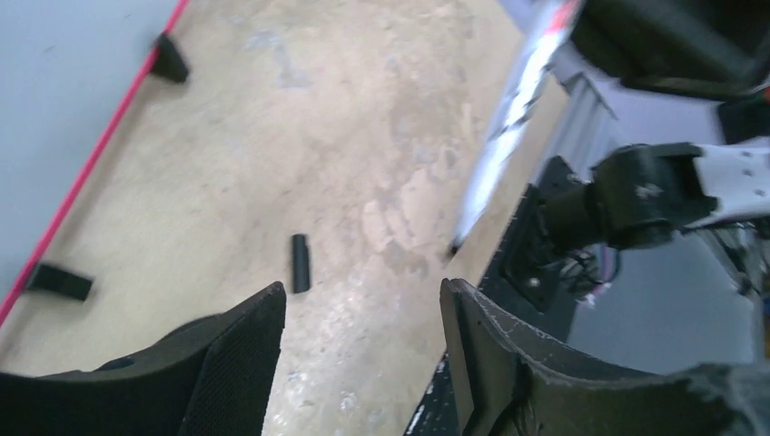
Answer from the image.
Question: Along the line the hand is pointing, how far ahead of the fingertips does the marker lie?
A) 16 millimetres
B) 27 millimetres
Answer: B) 27 millimetres

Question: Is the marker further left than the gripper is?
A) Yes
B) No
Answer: B) No

